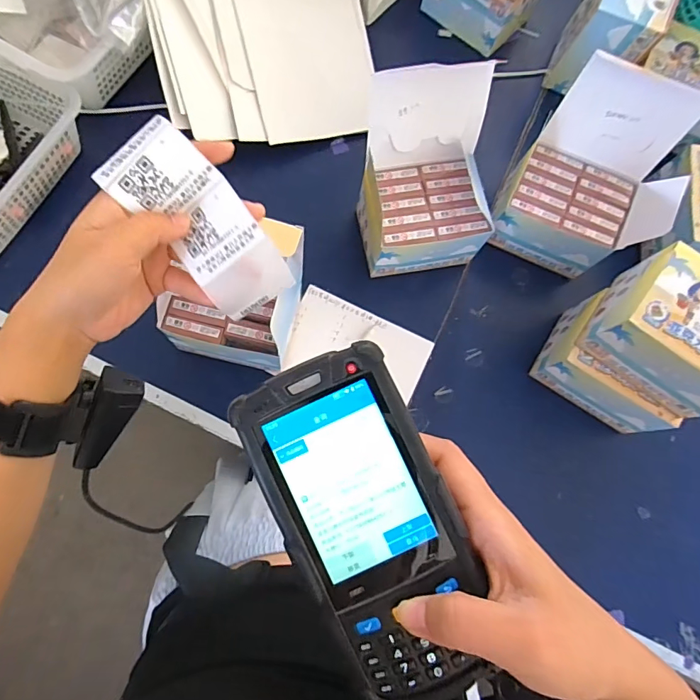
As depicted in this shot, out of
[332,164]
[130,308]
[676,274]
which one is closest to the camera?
[130,308]

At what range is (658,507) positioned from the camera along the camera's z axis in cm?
58.3

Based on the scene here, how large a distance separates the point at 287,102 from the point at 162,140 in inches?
17.81

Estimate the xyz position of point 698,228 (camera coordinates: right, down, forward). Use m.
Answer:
(0.417, -0.146, 0.593)

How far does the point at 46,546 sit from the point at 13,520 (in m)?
1.200

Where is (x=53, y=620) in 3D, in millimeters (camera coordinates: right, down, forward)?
(-822, 748, 1164)

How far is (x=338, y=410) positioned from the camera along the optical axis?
0.652ft

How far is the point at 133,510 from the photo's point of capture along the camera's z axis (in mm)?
1152

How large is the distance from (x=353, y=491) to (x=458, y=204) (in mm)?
448

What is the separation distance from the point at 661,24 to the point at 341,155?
1.358ft

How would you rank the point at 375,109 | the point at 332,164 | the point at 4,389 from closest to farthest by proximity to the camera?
the point at 4,389, the point at 375,109, the point at 332,164

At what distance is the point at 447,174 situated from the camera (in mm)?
574

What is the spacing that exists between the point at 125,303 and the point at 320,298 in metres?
0.340

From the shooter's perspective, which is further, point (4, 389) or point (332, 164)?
point (332, 164)

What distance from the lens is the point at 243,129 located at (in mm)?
604

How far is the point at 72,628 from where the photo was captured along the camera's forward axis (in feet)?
3.867

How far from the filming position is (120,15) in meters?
0.532

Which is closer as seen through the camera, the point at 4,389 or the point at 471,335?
the point at 4,389

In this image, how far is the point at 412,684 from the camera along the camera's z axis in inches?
7.54

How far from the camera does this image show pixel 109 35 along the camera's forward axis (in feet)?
1.760

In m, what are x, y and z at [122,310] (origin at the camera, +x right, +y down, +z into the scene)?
(-0.142, -0.024, 0.269)

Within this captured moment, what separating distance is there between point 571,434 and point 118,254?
0.564m
